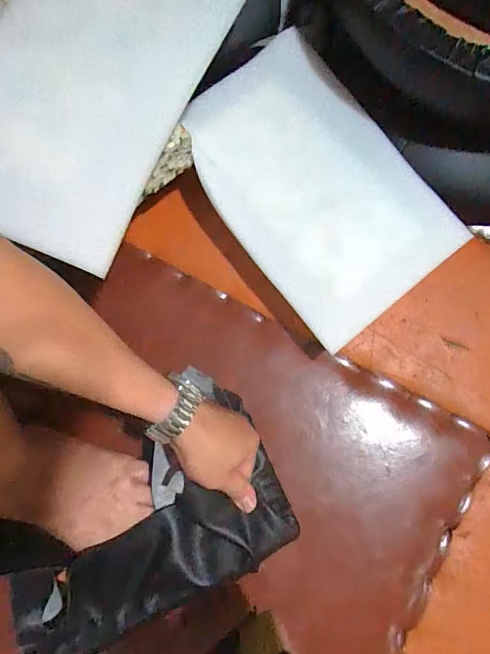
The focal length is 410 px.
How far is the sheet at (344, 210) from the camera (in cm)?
53.6
